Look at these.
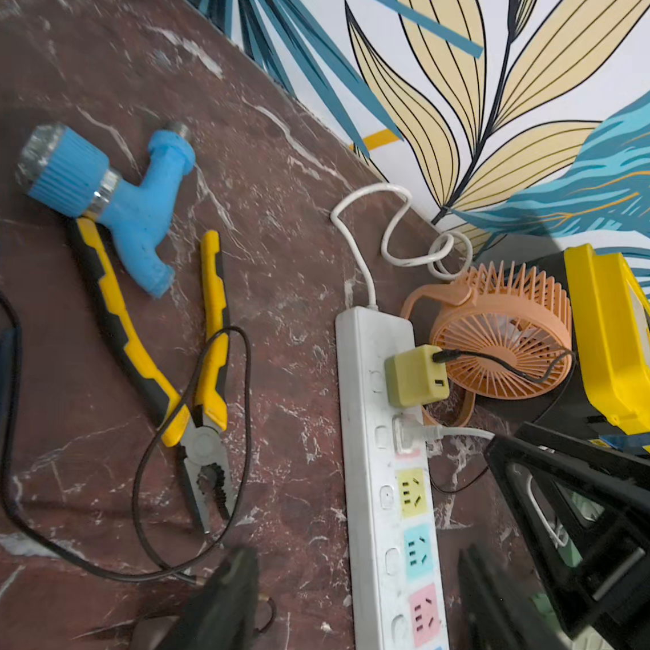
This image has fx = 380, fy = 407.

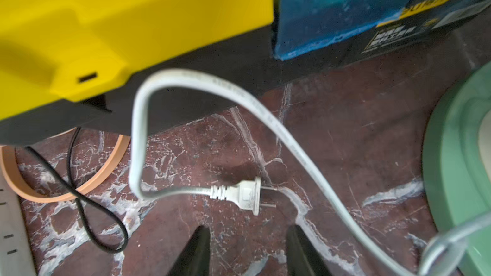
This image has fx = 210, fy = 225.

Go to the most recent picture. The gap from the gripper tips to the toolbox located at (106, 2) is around 4 in.
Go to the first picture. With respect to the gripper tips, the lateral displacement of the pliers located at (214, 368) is 3 in left.
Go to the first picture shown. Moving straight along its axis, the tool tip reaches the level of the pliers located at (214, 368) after 6 in.
